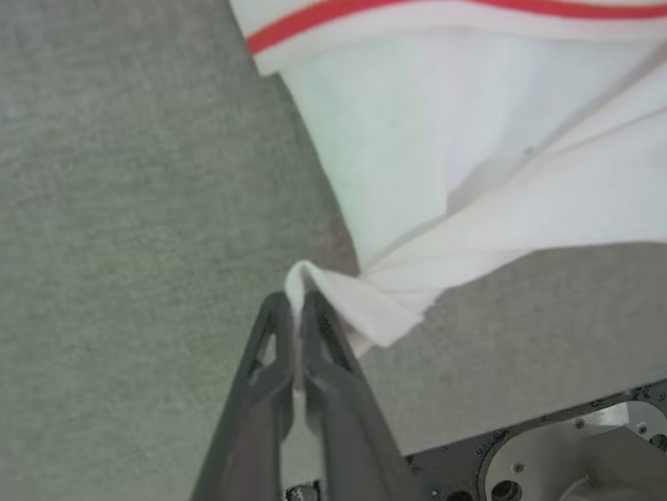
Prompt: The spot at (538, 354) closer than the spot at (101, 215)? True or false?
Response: false

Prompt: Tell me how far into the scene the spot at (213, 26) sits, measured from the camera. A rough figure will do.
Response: ~9 cm

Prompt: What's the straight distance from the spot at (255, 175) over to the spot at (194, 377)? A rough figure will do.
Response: ~6 cm

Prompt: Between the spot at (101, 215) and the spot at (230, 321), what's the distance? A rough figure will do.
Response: ~4 cm

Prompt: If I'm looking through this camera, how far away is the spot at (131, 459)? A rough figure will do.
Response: ~13 cm

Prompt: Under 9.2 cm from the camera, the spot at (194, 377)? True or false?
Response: false

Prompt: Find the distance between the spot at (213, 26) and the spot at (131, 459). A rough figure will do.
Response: ~12 cm

